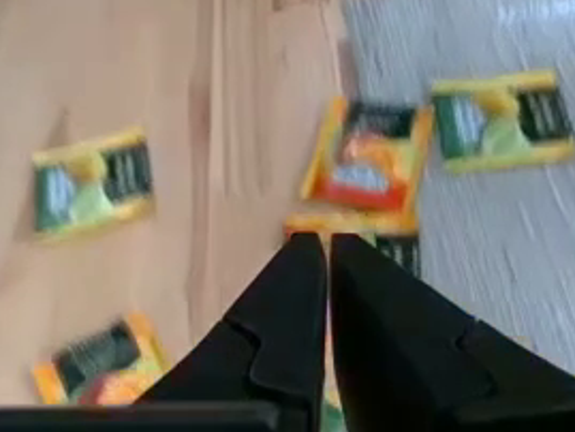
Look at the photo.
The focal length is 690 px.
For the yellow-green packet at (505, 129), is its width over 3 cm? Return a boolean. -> True
